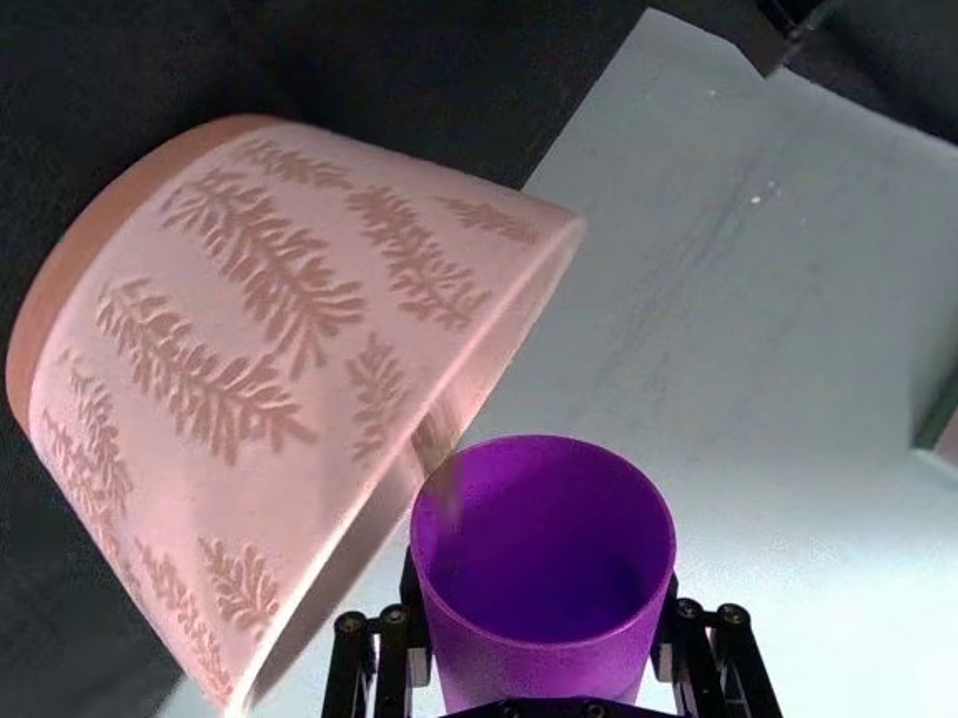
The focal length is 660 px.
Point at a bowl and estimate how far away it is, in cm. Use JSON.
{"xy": [275, 374], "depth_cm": 10.2}
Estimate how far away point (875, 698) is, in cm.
69.8
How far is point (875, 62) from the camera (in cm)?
66.8
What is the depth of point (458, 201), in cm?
12.5
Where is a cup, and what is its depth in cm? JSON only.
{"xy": [541, 562], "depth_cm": 16.3}
